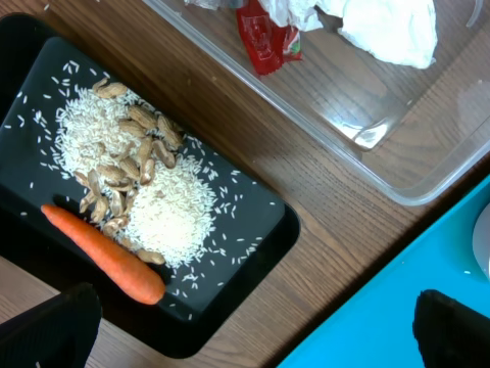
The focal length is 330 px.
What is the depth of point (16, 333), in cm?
6.4
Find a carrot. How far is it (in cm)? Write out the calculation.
Pixel: (138, 280)
Edges: (45, 205), (160, 298)
Apparent size = √((160 − 45)² + (298 − 205)²) = 148 px
True size ≈ 13.4 cm
Depth = focal length × true size ÷ apparent size = 330 × 13.4 ÷ 148 = 29.9 cm
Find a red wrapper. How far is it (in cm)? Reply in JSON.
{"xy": [272, 42], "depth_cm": 23.1}
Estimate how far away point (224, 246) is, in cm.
31.5
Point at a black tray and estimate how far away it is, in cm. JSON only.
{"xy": [27, 52], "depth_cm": 26.3}
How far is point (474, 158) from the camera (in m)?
0.188
